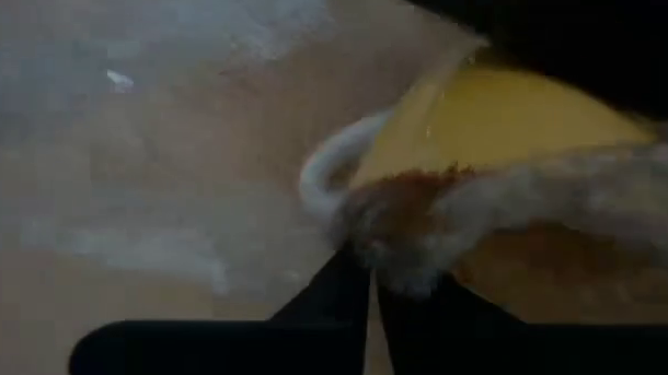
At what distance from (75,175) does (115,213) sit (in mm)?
28

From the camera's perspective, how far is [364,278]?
2.95 inches

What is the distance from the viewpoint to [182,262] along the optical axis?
136 millimetres

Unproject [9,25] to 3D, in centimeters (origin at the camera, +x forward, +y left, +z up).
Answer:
(19.4, 17.8, 8.9)

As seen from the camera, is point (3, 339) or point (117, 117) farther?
point (117, 117)

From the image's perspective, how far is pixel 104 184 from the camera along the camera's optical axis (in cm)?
15.0

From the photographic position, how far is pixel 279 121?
0.177 metres

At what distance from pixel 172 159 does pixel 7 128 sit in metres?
0.076

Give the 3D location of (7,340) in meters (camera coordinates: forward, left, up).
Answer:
(0.116, 0.107, -0.050)

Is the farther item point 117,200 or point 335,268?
point 117,200

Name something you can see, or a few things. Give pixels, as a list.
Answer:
- bubble wrap (406, 234)
- white handle (325, 167)

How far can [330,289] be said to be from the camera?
0.068 meters

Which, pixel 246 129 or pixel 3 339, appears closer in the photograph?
pixel 3 339

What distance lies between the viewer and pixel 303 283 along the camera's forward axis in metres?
0.138

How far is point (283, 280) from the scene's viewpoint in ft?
0.451

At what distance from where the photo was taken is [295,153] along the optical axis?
16.8cm

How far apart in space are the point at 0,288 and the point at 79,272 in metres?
0.024

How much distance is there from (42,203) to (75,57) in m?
0.090
